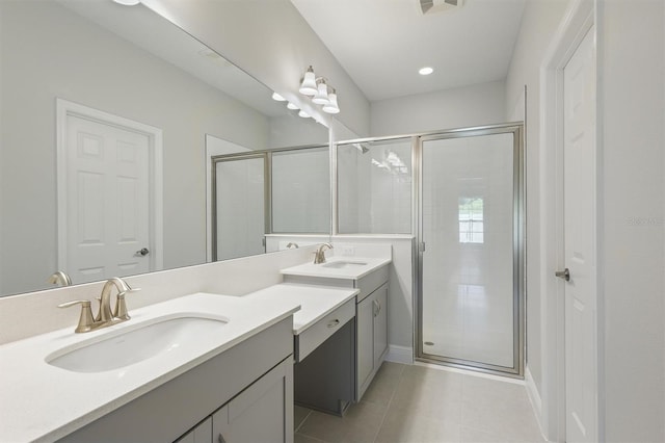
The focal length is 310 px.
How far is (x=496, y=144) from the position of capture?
245cm

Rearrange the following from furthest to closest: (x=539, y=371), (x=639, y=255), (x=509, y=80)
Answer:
(x=509, y=80)
(x=539, y=371)
(x=639, y=255)

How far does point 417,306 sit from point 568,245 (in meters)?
1.32

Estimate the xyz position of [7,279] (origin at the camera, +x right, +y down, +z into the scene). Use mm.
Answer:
(-873, 155, 827)

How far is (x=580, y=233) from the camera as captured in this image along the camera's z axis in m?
1.38

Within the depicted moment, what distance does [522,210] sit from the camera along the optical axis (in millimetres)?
2314

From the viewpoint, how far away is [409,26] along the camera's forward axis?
245cm

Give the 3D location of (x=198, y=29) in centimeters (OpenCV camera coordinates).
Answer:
(-62, -89, 143)

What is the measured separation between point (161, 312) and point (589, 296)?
5.50 feet

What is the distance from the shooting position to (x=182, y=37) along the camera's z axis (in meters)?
1.33

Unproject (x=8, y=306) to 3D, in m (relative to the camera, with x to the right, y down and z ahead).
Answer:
(-0.88, 0.23, 0.83)

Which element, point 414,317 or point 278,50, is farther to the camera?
point 414,317

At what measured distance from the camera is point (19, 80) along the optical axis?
2.75 ft

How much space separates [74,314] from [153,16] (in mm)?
1129

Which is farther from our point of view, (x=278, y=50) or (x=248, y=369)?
(x=278, y=50)

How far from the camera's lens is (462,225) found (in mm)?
2578

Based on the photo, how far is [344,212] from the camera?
9.70ft

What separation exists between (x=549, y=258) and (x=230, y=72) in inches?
76.8

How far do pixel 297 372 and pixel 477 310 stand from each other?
157 centimetres

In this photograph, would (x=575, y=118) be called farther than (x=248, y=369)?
Yes

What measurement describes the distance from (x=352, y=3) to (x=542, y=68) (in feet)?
4.43

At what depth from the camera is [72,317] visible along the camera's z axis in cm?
96

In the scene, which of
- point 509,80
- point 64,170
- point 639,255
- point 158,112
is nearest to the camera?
point 639,255
